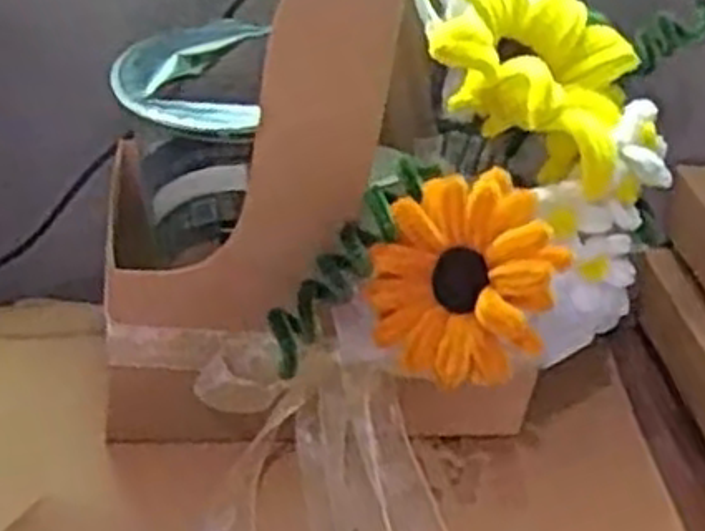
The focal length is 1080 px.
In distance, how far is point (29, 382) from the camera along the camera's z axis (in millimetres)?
482

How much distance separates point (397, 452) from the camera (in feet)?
1.608

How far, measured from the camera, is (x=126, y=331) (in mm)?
416

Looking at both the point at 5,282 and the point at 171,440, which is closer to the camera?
the point at 171,440

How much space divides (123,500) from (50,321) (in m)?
0.118

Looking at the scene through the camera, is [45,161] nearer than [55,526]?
No

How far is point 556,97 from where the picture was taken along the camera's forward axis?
14.71 inches

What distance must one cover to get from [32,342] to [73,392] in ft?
0.139

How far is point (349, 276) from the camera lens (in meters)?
0.403

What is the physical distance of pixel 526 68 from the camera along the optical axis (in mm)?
384

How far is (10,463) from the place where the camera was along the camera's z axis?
448 millimetres

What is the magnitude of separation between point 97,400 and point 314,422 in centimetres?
10.0

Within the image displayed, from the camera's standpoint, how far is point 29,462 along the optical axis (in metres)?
0.448

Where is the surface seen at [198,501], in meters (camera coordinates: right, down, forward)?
(-0.062, 0.095, 0.440)

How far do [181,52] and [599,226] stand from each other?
17.3 cm

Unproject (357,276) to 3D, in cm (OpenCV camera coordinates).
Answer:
(0.2, 0.4, 40.3)

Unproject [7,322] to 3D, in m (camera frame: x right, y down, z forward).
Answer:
(-0.165, 0.027, 0.521)

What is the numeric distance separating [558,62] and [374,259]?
10.9cm

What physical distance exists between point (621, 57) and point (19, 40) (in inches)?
10.32

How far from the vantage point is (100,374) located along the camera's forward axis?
0.485m
